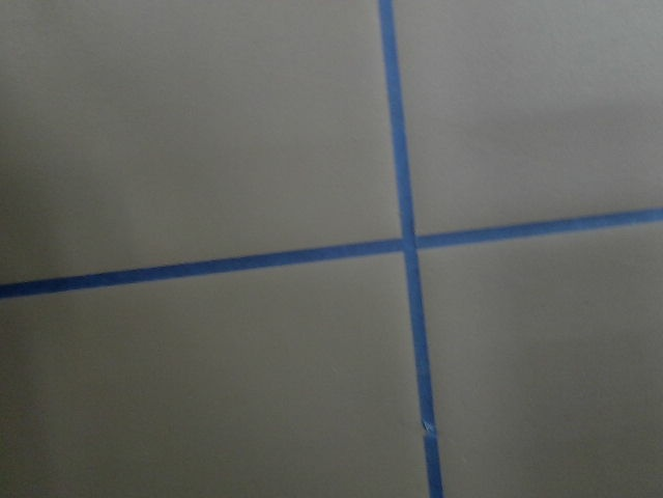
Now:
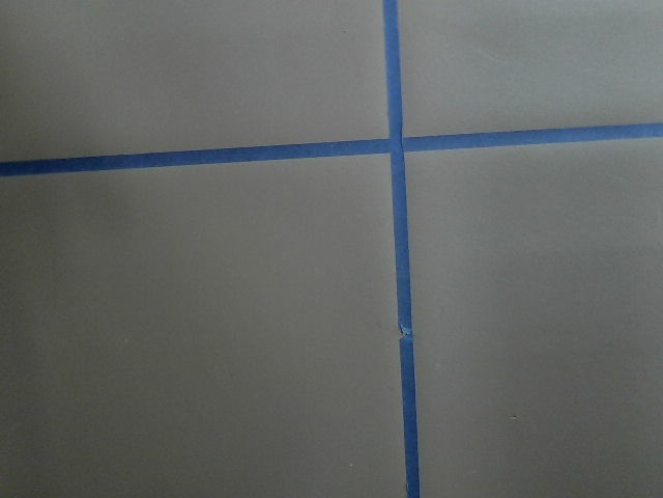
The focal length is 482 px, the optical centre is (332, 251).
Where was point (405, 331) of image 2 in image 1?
[429, 428]
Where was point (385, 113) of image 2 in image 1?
[396, 213]
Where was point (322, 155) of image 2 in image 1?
[336, 257]
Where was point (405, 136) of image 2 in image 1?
[418, 235]
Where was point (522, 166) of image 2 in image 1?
[535, 257]
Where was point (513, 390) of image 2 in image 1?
[541, 481]
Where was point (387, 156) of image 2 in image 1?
[401, 254]
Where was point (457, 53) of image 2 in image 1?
[463, 151]
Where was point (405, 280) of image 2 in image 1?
[426, 377]
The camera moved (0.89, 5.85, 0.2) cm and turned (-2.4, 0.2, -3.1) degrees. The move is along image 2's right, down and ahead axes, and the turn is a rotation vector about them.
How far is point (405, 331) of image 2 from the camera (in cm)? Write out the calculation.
In image 1: (429, 428)
Lens distortion: small
With the camera's turn undone = (429, 428) rotated by (2.4, -0.2, 3.1) degrees = (417, 410)
Parallax in y = 410 - 331 = 79 px
Pixels from centre = 410 - 251 = 159 px
Depth = (focal length * move down - pixels from centre * move ahead) / parallax = (482 * 5.85 - 159 * 0.2) / 79 = (2819.7 - 31.8) / 79 = 2787.9 / 79 = 35.3 cm
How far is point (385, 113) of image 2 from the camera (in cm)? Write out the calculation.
In image 1: (396, 213)
Lens distortion: small
With the camera's turn undone = (396, 213) rotated by (2.4, -0.2, 3.1) degrees = (397, 196)
Parallax in y = 196 - 113 = 83 px
Pixels from centre = 196 - 251 = -55 px
Depth = (focal length * move down - pixels from centre * move ahead) / parallax = (482 * 5.85 - (-55) * 0.2) / 83 = (2819.7 - (-11)) / 83 = 2830.7 / 83 = 34.1 cm
